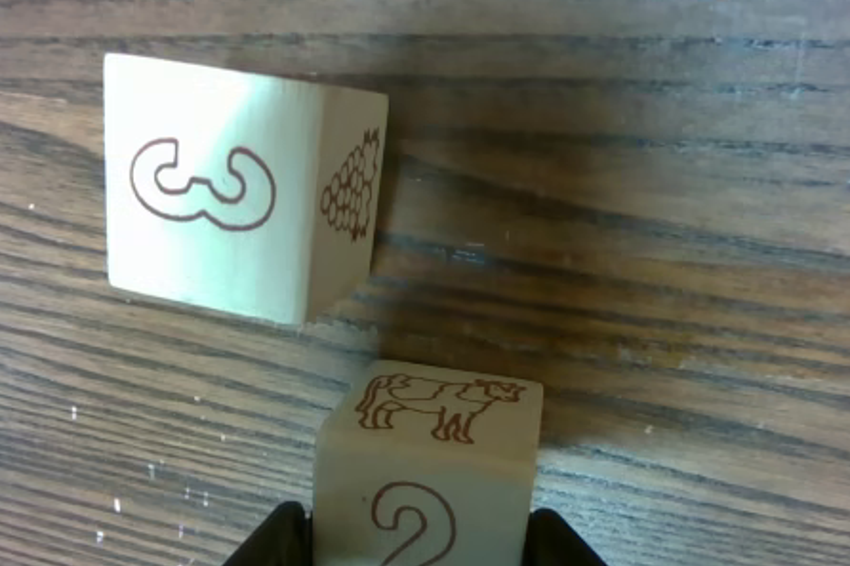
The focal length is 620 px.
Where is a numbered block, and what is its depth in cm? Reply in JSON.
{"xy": [427, 441], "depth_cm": 8.6}
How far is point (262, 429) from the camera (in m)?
0.123
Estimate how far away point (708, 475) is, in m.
0.108
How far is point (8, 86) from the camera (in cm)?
11.3
